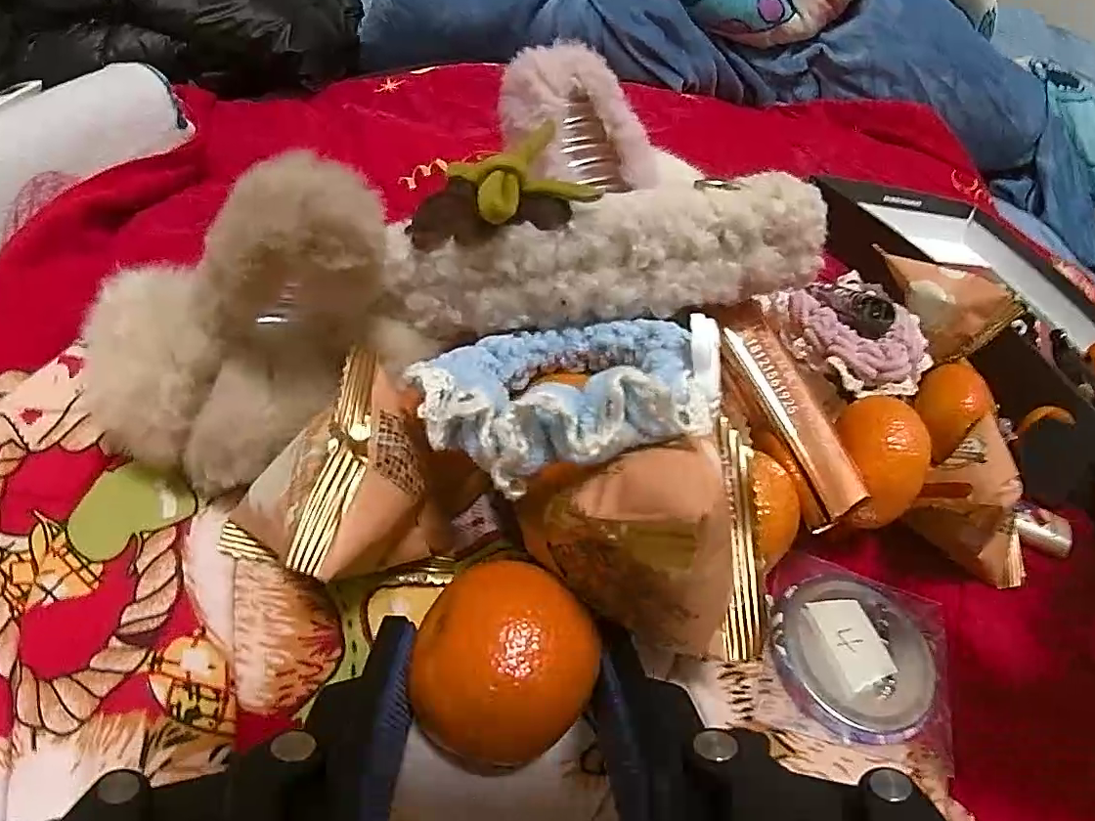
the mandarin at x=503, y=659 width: 3.3 cm.
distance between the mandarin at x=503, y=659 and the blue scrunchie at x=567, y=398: 4.4 cm.
